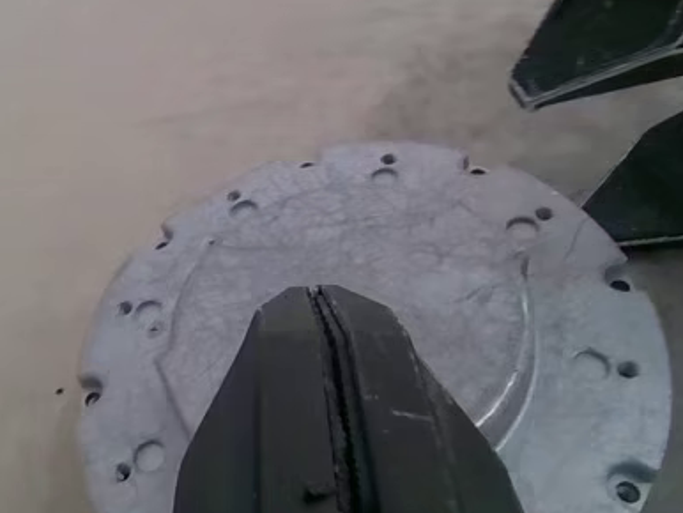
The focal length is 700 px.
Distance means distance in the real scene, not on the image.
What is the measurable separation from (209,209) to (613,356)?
0.07m

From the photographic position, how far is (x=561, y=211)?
0.13 meters

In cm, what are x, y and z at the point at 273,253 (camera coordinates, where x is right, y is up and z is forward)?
(-1.2, 0.0, 12.4)

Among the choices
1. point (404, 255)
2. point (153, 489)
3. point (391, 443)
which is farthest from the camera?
point (404, 255)

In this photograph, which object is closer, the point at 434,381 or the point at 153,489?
the point at 434,381

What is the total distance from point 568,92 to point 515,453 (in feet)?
0.20

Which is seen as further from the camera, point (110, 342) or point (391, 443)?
point (110, 342)

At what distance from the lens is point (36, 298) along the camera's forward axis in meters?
0.16

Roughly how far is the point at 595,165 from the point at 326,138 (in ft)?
0.21

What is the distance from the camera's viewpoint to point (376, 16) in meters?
0.22

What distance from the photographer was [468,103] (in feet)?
0.63

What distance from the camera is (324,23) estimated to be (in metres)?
0.22

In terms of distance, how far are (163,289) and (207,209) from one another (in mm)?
20

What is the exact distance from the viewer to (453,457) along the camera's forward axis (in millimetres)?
65

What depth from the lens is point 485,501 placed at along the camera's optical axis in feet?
0.21

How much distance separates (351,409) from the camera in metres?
0.07

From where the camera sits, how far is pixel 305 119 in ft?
0.64

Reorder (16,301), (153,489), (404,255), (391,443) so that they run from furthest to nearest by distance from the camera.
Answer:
(16,301) > (404,255) > (153,489) > (391,443)

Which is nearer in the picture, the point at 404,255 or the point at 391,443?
the point at 391,443

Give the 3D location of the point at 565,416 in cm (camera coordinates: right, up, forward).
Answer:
(3.1, -2.3, 10.3)

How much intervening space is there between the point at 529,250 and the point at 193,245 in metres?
0.06

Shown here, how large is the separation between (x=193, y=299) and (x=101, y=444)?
0.03 metres

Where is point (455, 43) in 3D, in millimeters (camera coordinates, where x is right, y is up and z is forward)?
(33, 62, 208)
